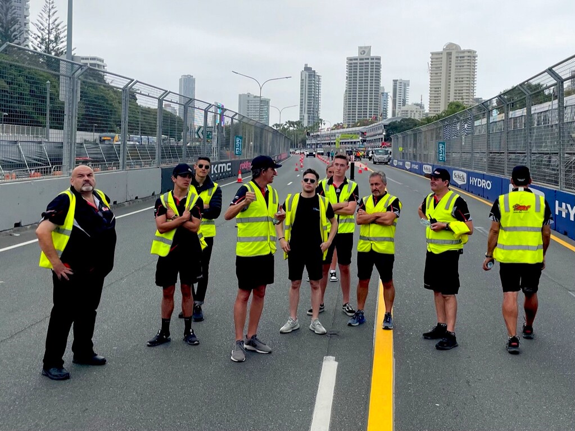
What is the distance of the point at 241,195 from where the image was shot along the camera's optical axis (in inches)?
211

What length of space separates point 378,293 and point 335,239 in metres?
1.20

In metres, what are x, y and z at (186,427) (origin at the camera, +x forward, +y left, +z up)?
(3.93, 0.63, -1.32)

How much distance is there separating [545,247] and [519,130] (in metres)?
14.5

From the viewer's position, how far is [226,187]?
25329 millimetres

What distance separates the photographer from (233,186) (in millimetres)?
25985

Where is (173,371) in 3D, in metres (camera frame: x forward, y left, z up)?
(4.93, 0.89, -1.22)

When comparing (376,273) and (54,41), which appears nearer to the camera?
(376,273)

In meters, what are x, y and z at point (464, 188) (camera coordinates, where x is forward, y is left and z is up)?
(28.09, -7.86, 1.20)

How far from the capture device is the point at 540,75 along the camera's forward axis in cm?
1580

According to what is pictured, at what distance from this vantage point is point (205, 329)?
611cm

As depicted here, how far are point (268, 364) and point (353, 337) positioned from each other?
1.09 m

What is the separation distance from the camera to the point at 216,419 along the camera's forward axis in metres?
4.04

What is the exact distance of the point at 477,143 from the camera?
87.9 feet

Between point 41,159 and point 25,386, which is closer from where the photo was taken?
point 25,386

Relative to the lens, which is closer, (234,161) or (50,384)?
(50,384)

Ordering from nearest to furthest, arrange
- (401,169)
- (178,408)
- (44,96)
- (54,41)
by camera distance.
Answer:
1. (178,408)
2. (44,96)
3. (401,169)
4. (54,41)

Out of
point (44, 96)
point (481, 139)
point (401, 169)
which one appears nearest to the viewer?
point (44, 96)

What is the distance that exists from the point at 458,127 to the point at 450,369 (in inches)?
1101

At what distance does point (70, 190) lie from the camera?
490 centimetres

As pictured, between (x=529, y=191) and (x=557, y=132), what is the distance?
32.8 feet

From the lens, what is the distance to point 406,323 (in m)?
6.38

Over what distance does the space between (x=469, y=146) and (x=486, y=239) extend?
1746cm
